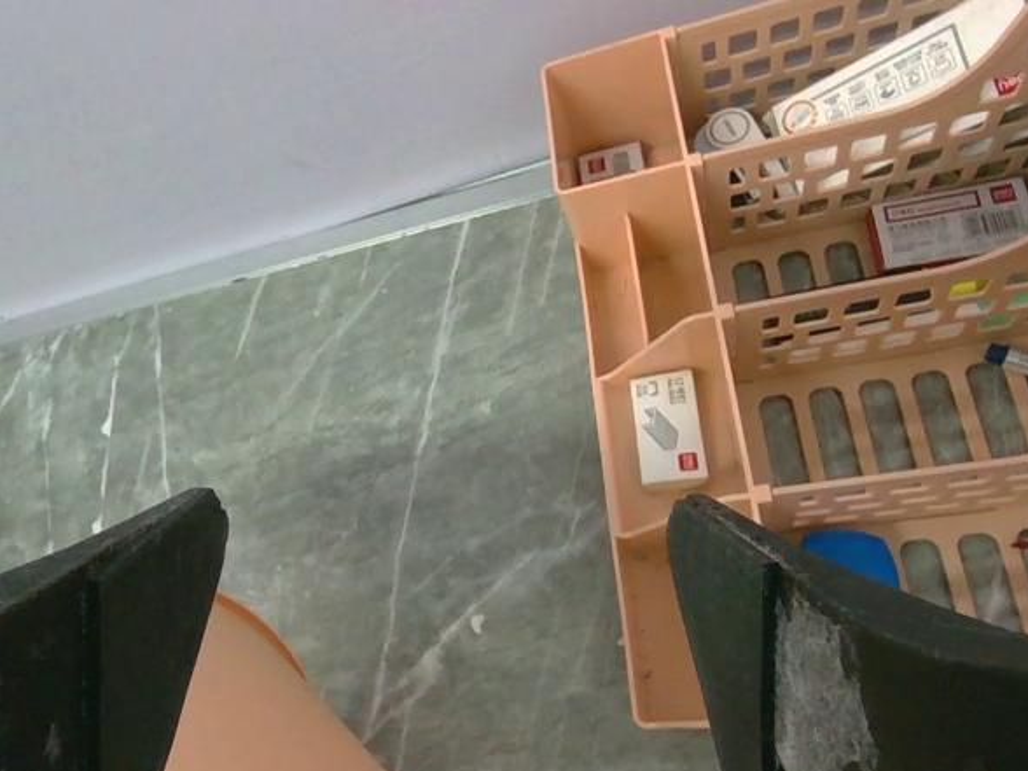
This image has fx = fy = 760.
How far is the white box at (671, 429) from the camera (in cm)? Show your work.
Real span ≈ 3.0 cm
Endpoints: (635, 434), (699, 426)
Span in the image = √((699 - 635)² + (434 - 426)²) = 64 px
Depth = focal length × real span / span in the image = 760 × 3.0 / 64 = 35.6 cm
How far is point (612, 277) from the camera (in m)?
0.413
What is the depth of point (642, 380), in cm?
37.0
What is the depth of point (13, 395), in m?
0.572
